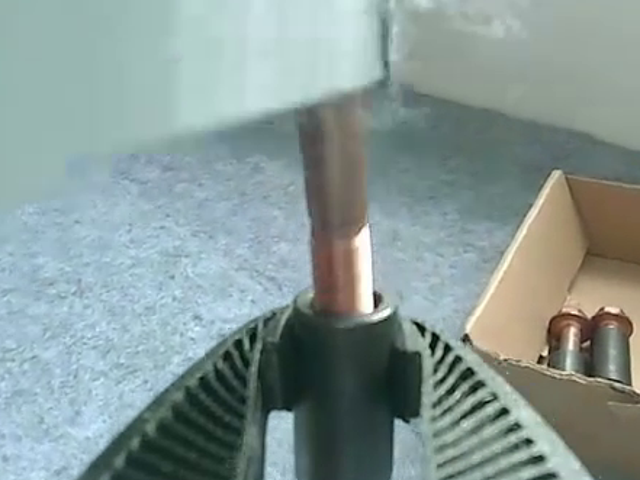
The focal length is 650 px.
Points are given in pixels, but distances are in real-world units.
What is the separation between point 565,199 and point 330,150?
0.279 m

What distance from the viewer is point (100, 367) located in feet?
1.137

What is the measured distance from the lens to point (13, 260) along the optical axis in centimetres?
44.9

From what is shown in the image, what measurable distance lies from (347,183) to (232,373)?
3.5 cm

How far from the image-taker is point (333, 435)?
11.6 centimetres

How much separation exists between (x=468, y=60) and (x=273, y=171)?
22.0 centimetres

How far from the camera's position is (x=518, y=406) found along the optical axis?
0.095 m

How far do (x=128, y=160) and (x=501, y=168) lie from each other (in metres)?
0.312

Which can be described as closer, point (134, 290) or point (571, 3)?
point (134, 290)

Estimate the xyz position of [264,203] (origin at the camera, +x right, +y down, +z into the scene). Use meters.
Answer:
(-0.040, -0.026, 0.478)

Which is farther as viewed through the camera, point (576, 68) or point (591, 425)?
point (576, 68)

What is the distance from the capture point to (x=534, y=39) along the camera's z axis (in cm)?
52.5

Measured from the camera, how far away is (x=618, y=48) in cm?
46.9

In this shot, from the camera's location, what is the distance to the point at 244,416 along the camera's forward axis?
0.097 m

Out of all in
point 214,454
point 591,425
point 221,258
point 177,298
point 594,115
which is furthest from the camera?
point 594,115

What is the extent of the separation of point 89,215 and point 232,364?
1.360 feet

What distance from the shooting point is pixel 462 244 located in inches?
15.80

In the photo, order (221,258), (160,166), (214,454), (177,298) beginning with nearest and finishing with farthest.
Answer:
1. (214,454)
2. (177,298)
3. (221,258)
4. (160,166)

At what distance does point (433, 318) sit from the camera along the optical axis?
345 mm

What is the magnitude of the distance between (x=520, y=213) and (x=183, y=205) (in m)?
0.241

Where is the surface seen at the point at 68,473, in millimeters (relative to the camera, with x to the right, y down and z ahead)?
(-104, 97, 292)

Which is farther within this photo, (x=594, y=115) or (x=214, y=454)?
(x=594, y=115)

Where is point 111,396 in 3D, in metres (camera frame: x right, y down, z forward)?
(-0.098, 0.074, 0.327)
